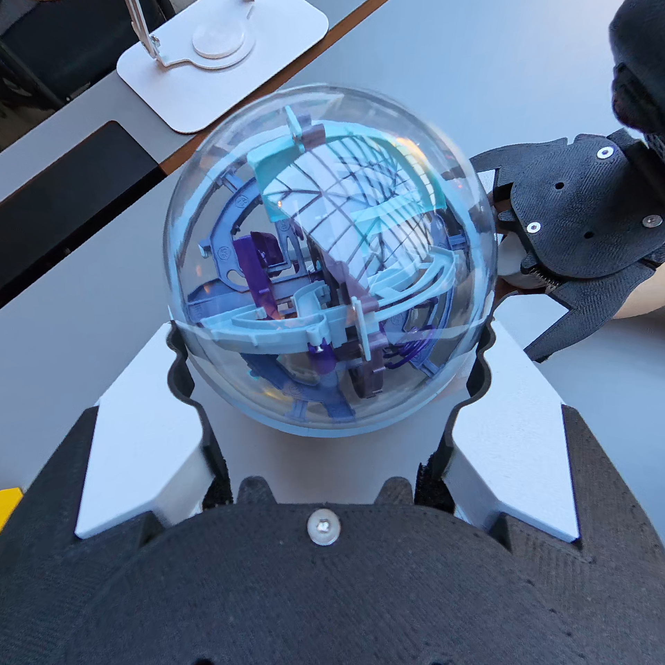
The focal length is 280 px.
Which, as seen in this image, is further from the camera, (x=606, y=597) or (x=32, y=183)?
(x=32, y=183)

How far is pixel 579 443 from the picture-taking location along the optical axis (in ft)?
0.223

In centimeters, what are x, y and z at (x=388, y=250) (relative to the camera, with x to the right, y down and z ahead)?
(2.0, -2.9, 10.0)

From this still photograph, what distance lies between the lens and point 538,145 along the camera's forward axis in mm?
152

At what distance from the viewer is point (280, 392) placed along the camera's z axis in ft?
0.373

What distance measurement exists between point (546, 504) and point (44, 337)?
1.249 feet

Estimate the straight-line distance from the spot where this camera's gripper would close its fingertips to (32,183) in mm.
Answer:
397

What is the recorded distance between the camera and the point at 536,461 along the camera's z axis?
64 millimetres

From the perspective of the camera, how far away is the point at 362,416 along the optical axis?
11.7cm

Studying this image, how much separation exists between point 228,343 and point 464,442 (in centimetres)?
8.3

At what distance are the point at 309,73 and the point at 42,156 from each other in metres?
0.319

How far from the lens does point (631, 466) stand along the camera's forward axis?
20.4cm

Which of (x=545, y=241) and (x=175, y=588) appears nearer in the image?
(x=175, y=588)

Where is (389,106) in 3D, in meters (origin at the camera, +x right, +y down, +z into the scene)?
(0.022, -0.088, 0.109)

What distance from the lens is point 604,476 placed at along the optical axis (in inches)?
2.41

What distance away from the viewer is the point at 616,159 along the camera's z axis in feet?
0.434

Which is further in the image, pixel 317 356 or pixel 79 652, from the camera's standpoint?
pixel 317 356

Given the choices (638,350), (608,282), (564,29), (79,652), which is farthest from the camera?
(564,29)

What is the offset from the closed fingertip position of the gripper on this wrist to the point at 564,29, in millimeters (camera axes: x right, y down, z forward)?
(252, -314, 149)

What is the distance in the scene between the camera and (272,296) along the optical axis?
0.351 feet

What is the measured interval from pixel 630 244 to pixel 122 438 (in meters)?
0.206

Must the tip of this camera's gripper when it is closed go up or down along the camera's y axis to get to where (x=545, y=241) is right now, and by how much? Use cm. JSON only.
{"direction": "up", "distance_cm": 3.2}

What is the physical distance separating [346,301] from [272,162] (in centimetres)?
5.7

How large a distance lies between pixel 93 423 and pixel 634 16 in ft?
0.578

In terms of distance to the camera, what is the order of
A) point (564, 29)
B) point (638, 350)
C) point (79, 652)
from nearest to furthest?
point (79, 652) → point (638, 350) → point (564, 29)

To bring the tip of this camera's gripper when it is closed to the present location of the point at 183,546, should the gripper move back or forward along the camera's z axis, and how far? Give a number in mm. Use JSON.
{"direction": "back", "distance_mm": 105}

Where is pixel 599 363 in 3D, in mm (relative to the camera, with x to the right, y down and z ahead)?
(212, 25, 222)
